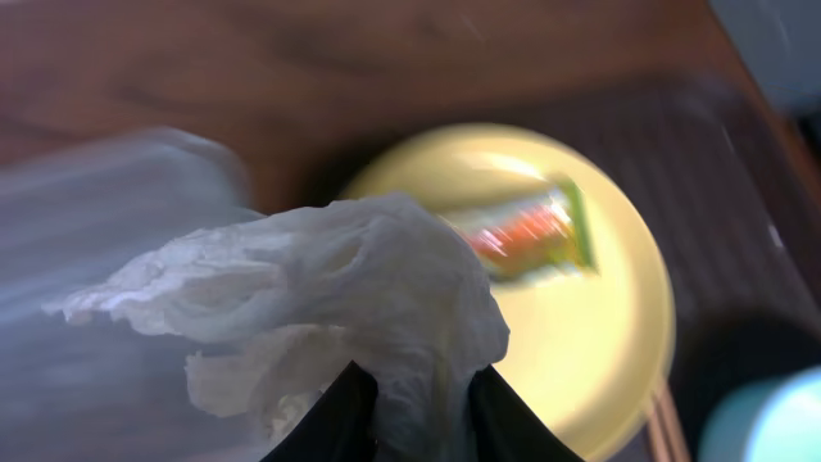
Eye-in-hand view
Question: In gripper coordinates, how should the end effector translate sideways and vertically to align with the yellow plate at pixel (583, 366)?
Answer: Shift 9.4 centimeters right and 9.5 centimeters down.

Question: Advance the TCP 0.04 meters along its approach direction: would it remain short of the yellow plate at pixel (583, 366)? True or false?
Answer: True

